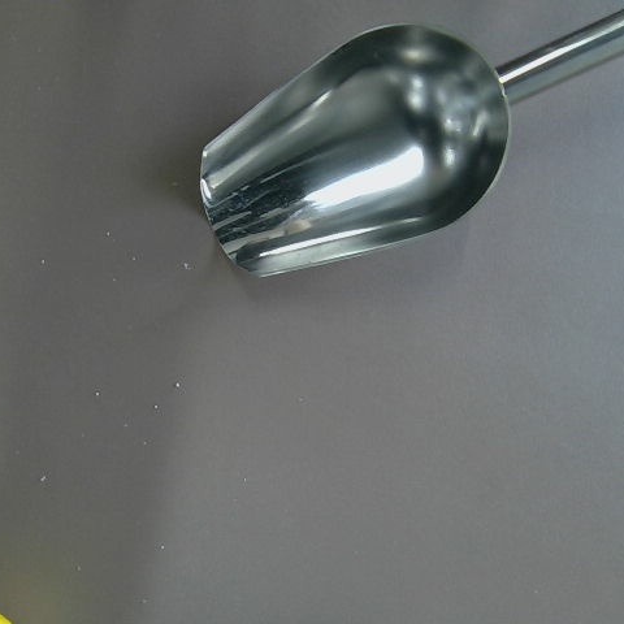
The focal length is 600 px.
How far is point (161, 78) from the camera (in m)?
0.315
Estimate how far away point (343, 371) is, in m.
0.318
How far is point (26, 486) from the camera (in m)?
0.322
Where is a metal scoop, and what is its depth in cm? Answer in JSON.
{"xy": [363, 151], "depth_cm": 28.7}
